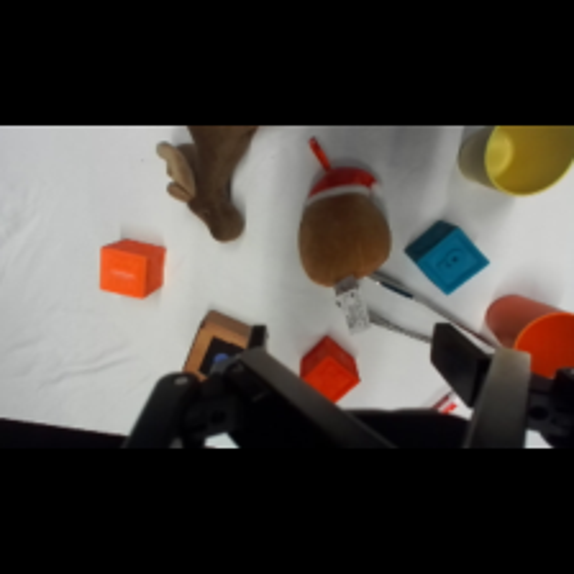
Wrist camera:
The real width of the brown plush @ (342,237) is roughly 9.3 centimeters.
